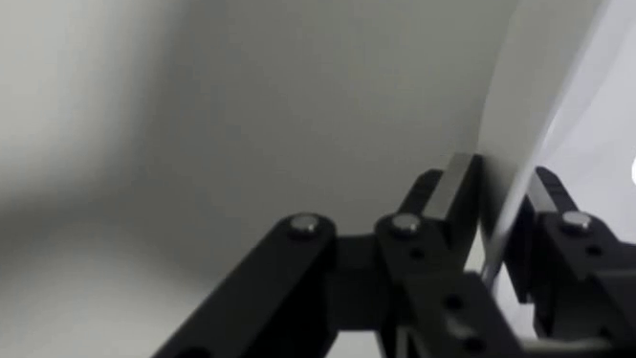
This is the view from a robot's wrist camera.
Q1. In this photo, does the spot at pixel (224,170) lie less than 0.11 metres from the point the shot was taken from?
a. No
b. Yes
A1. a.

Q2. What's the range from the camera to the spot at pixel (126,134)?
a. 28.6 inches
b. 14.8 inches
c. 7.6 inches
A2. c.

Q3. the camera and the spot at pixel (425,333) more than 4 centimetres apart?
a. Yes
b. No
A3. a.

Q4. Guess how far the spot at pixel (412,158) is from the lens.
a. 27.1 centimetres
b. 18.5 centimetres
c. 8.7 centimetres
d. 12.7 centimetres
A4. a.

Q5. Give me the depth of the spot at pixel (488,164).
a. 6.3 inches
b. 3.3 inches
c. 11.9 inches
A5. a.

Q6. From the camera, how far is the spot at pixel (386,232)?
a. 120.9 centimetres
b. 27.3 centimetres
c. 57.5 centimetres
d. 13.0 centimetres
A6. d.

